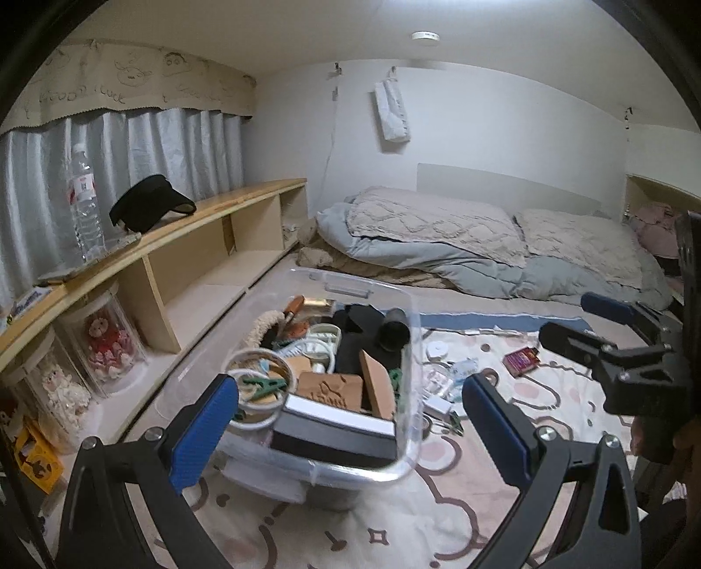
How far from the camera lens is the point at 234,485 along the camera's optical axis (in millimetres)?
304

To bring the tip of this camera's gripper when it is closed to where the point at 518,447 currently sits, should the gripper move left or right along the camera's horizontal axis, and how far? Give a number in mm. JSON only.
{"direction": "right", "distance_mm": 55}

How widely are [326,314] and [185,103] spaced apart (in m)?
0.977

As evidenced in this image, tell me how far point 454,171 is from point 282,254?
906 millimetres

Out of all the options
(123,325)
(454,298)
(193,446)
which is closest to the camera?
(193,446)

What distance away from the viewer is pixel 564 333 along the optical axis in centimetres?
11.7

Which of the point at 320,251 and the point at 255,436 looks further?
the point at 320,251

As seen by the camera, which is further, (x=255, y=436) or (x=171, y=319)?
(x=171, y=319)

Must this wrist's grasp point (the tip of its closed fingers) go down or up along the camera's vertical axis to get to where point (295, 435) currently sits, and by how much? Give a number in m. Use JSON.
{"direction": "down", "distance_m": 0.081}

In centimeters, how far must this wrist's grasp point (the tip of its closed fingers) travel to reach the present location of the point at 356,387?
17.4

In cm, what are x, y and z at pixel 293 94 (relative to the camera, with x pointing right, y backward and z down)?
(-27.8, -105.7, -104.7)

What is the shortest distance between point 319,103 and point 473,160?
2.655 ft

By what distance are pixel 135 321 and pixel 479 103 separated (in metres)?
1.586

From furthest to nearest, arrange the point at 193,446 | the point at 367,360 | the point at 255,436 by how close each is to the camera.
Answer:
the point at 367,360
the point at 255,436
the point at 193,446

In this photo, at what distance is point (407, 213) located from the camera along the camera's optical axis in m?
0.946

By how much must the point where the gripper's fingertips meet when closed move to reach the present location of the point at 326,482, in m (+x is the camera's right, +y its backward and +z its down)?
(-0.017, -0.054, 0.115)

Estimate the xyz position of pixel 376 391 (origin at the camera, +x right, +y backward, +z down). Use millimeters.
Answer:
(32, -291, 103)

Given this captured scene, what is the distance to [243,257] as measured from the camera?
1080 millimetres

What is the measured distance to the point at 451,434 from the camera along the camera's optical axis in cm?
40.8

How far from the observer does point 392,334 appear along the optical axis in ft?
1.210

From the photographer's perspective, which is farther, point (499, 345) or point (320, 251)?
point (320, 251)

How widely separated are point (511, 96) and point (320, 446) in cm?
155.2

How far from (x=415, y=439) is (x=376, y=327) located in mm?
211

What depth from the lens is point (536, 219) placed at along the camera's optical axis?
3.024ft

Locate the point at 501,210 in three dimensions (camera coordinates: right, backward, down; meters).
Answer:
(0.672, -0.991, -0.390)

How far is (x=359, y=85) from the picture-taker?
99.3 cm

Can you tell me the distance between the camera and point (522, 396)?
0.456m
